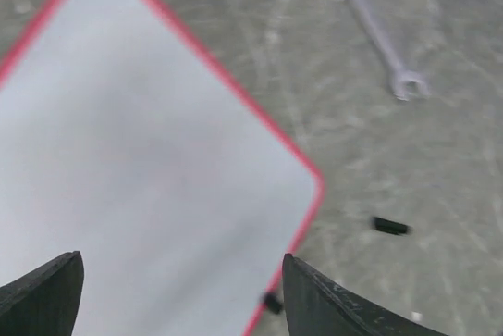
Checking alignment with the short black stub @ (388, 227): does the arm go left or right? Answer: right
How far is the short black stub @ (388, 227) in front of your fingers, counting only the direction they point? Round it. Answer: 19 cm
